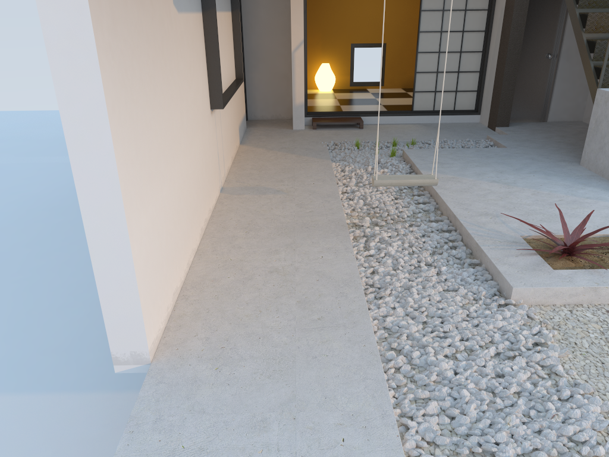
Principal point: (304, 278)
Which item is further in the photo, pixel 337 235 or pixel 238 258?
pixel 337 235

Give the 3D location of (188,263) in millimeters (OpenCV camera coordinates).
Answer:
(-739, -94, 3336)

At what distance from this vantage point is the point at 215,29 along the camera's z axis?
4045mm

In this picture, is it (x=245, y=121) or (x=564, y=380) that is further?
(x=245, y=121)

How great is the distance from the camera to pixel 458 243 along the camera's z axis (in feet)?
12.3

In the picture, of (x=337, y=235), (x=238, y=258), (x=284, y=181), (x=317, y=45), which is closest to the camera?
(x=238, y=258)

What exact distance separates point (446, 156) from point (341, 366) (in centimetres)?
391

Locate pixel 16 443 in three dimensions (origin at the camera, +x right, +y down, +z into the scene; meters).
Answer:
(-1.63, 0.93, 2.96)

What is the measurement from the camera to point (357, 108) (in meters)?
8.09

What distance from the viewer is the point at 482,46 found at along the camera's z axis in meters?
7.29

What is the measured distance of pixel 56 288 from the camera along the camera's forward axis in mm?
4643

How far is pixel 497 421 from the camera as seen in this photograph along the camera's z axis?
2.11 metres

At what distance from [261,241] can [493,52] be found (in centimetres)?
517

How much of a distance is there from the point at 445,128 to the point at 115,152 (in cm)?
609

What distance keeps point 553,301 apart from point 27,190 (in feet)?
22.6

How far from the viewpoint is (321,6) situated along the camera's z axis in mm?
9436

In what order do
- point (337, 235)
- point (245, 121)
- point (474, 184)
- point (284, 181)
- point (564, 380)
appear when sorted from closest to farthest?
point (564, 380), point (337, 235), point (474, 184), point (284, 181), point (245, 121)

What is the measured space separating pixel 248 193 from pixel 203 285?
1803 millimetres

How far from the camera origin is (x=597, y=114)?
16.3ft

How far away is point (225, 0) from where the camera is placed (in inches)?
206

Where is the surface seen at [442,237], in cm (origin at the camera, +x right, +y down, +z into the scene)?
(101, -30, 387)

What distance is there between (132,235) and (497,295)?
2.09m

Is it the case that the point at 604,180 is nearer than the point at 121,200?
No
